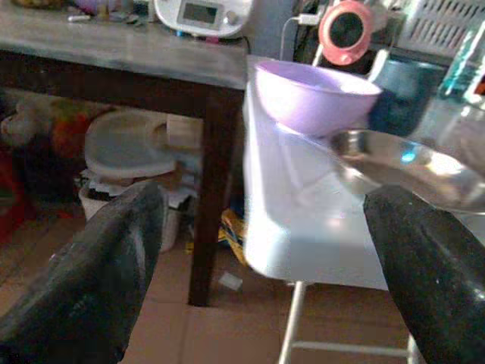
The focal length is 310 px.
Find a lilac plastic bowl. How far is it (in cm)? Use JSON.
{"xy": [317, 101], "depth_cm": 28.1}
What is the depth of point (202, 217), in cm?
71.3
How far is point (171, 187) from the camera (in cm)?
93.5
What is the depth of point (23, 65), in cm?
51.5
